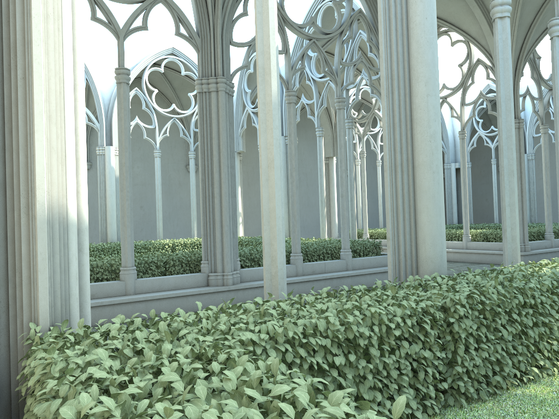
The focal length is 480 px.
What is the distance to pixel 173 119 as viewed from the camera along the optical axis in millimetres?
17241

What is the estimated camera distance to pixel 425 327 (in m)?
3.38

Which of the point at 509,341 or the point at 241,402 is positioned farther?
the point at 509,341

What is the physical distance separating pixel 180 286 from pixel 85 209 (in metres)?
5.27

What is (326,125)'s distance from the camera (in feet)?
67.1

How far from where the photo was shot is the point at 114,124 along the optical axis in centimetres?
1606

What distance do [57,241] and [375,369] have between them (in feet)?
7.04

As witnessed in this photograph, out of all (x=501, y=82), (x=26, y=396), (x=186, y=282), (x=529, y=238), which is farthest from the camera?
(x=529, y=238)

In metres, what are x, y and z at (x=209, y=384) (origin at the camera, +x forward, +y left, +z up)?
(1.85, 0.27, -0.67)

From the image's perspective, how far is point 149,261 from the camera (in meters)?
8.46

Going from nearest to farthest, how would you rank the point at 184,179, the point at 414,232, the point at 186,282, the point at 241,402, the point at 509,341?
the point at 241,402, the point at 509,341, the point at 414,232, the point at 186,282, the point at 184,179

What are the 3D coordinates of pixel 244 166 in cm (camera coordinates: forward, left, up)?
(2344, 170, 207)

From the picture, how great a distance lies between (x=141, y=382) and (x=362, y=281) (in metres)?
8.64

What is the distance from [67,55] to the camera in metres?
3.09

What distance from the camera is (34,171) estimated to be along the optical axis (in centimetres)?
280

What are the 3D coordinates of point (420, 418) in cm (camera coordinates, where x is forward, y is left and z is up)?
(318, -93, -138)

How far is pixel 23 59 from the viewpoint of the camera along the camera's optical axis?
2847 mm

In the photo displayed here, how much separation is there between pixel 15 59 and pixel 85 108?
45.4 ft

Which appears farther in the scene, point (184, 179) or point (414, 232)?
point (184, 179)

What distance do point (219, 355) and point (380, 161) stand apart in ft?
69.2

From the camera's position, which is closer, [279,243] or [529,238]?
[279,243]

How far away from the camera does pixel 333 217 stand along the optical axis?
20589 millimetres

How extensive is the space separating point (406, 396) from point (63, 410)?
2390 millimetres
